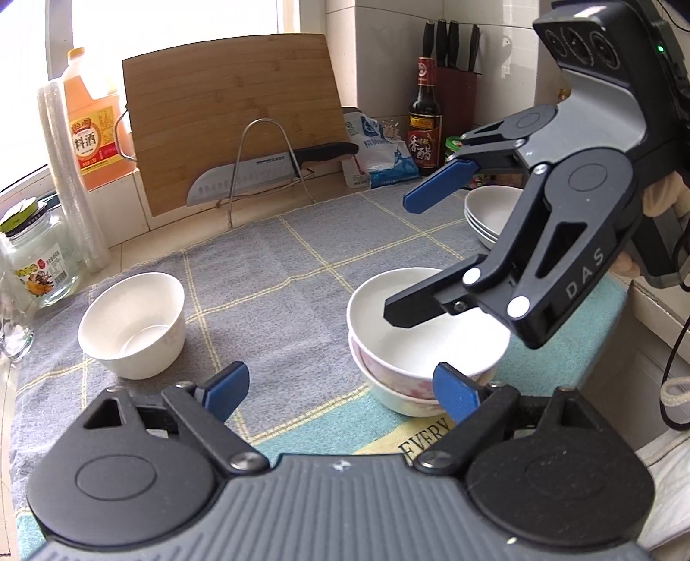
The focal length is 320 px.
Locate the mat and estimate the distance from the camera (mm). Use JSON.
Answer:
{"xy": [424, 433], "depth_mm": 215}

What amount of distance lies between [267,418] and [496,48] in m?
0.76

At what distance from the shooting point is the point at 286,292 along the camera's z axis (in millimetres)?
343

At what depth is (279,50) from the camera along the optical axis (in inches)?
16.56

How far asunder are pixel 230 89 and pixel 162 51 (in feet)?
0.44

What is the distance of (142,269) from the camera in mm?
371

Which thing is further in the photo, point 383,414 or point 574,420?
point 383,414

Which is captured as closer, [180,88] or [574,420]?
[574,420]

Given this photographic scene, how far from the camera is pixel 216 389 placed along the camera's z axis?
113 mm

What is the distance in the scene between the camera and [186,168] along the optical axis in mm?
400

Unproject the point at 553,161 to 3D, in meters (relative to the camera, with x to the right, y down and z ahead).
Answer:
(0.096, -0.058, 0.114)

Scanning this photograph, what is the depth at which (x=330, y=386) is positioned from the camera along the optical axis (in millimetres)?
252

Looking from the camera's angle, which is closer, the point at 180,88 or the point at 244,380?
the point at 244,380

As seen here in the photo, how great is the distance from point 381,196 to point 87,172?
49.8cm

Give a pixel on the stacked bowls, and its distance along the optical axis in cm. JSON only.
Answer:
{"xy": [424, 341], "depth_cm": 26.8}

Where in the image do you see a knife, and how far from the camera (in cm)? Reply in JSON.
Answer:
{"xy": [267, 171], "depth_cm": 46.4}

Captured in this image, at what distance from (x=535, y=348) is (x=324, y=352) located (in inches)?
8.12

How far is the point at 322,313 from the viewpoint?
0.32 metres

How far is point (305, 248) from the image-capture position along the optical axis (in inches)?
16.09

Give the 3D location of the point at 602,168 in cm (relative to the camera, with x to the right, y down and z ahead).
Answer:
(10.1, -4.7, 8.7)
